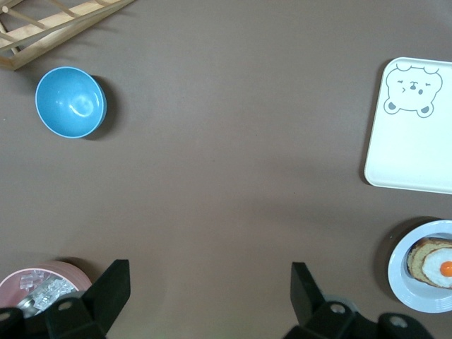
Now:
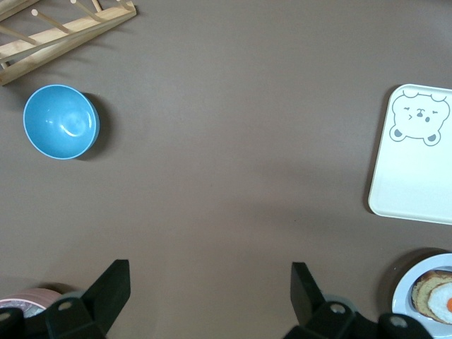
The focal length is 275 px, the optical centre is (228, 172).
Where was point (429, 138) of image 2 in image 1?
[422, 110]
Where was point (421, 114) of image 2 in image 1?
[414, 87]
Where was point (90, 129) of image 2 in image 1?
[98, 110]
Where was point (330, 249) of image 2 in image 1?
[329, 220]
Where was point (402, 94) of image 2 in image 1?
[396, 67]
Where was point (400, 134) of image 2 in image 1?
[394, 107]
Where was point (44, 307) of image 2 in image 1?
[61, 276]
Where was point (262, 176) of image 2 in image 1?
[262, 151]
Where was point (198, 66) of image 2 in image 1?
[199, 46]
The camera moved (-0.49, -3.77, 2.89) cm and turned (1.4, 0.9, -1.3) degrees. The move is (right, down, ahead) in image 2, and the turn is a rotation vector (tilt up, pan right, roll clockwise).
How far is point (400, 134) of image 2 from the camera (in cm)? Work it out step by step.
In image 1: (394, 107)
Lens distortion: small
Without the rotation = (394, 107) rotated by (-1.4, -0.9, 1.3) degrees = (389, 118)
Disparity in y = 118 - 134 = -16 px
Pixels from centre = 118 - 172 = -54 px
Depth = (focal length * move down - pixels from centre * move ahead) / disparity = (275 * (-3.77) - (-54) * 2.89) / (-16) = (-1036.75 - (-156.06)) / (-16) = -880.69 / (-16) = 55.0 cm
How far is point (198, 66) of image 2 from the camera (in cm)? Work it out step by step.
In image 1: (199, 46)
Lens distortion: small
Without the rotation = (199, 46) rotated by (-1.4, -0.9, 1.3) degrees = (198, 53)
Disparity in y = 53 - 66 = -13 px
Pixels from centre = 53 - 172 = -119 px
Depth = (focal length * move down - pixels from centre * move ahead) / disparity = (275 * (-3.77) - (-119) * 2.89) / (-13) = (-1036.75 - (-343.91)) / (-13) = -692.84 / (-13) = 53.3 cm
